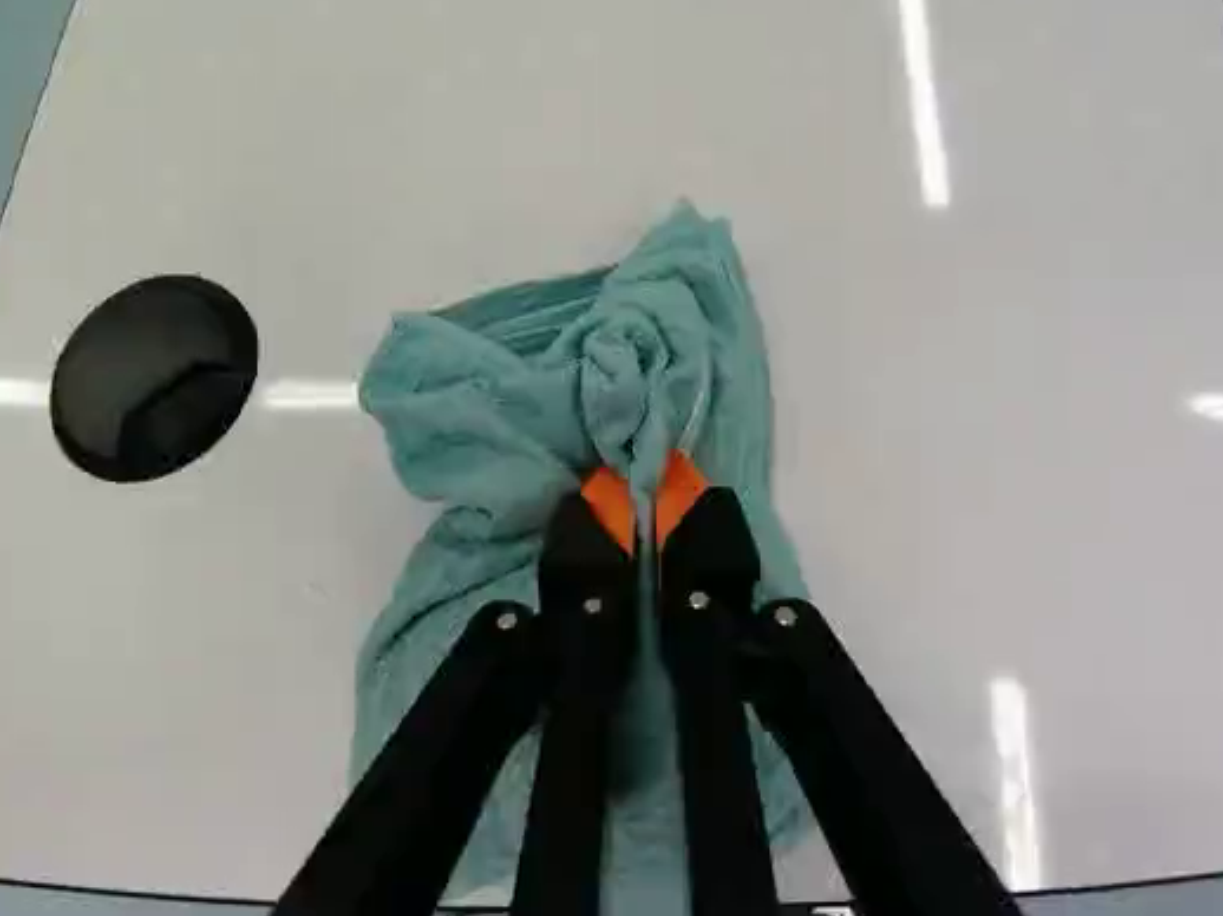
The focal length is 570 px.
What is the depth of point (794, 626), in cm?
12.1
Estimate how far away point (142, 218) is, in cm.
25.3
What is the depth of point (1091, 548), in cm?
20.5
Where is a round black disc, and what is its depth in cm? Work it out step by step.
Position in the image: (154, 378)
Edges: (70, 460), (234, 296)
Span in the image = sqrt((234 - 70)^2 + (460 - 296)^2) = 232 px
Actual span: about 9.0 cm
Depth = focal length * actual span / span in the image = 570 * 9.0 / 232 = 22.1 cm
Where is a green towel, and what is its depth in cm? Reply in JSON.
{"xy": [482, 428], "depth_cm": 17.2}
